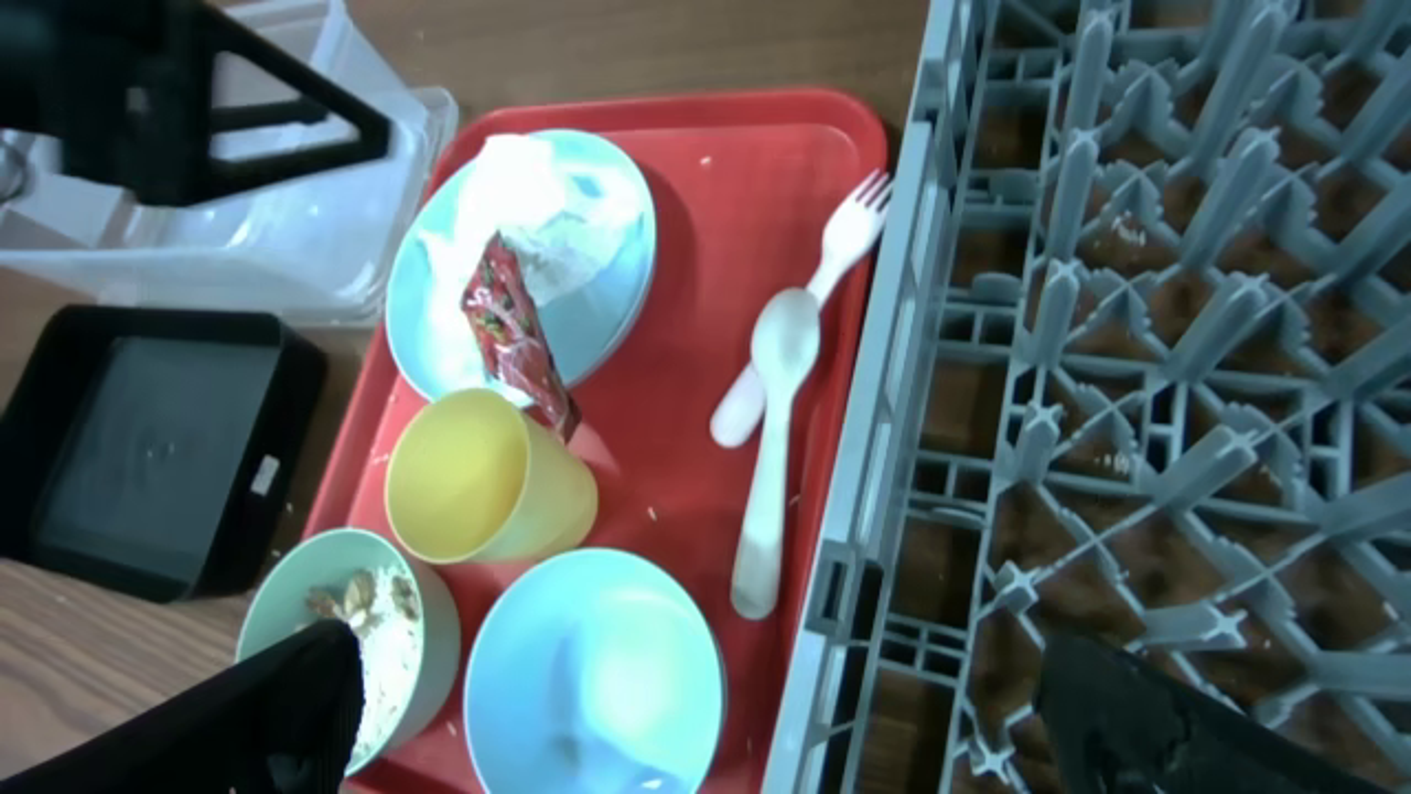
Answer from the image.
(1) With sorted(objs, key=lambda o: o.x), would the yellow cup appear before or after a detection at the image's centre column?
Solution: Before.
(2) In normalised coordinates running from -1 at the left edge to +1 at the right edge, is the yellow cup's horizontal coordinate positive or negative?
Solution: Negative.
